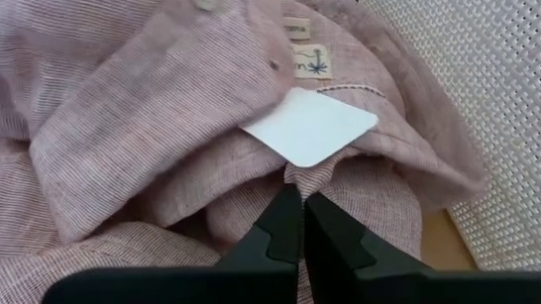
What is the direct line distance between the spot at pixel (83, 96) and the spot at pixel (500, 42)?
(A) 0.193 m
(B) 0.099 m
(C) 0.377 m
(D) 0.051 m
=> (A)
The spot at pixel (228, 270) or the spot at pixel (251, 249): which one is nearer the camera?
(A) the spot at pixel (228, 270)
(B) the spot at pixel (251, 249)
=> (A)
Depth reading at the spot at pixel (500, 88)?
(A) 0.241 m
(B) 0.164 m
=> (B)
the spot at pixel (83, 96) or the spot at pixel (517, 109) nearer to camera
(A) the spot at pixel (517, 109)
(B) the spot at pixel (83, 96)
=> (B)
